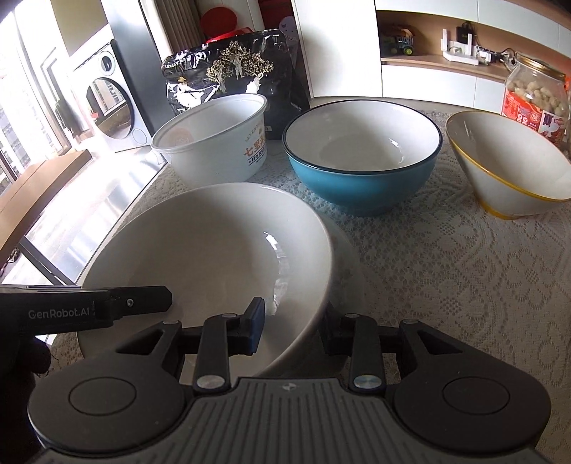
estimated 3D distance, pixel column 494, row 351 to pixel column 363, row 175	16.2 centimetres.
pixel column 363, row 175 observed depth	17.2 centimetres.
pixel column 434, row 293 camera depth	18.0 centimetres.
